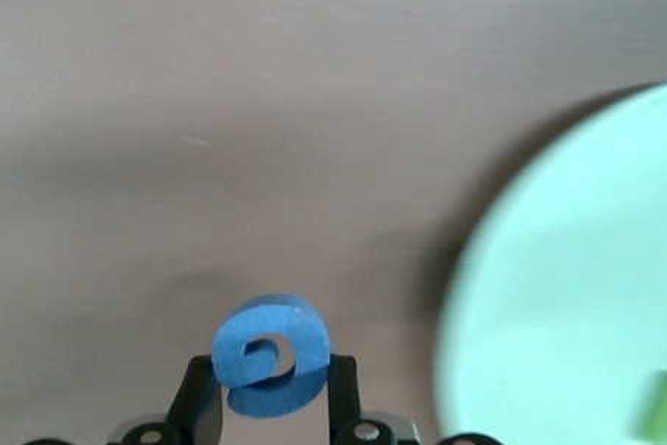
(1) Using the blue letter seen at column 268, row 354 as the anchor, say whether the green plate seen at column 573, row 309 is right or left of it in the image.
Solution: Right.
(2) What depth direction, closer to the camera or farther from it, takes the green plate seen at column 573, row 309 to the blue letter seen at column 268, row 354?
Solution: Closer.
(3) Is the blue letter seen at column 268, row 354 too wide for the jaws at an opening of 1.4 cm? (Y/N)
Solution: Y.
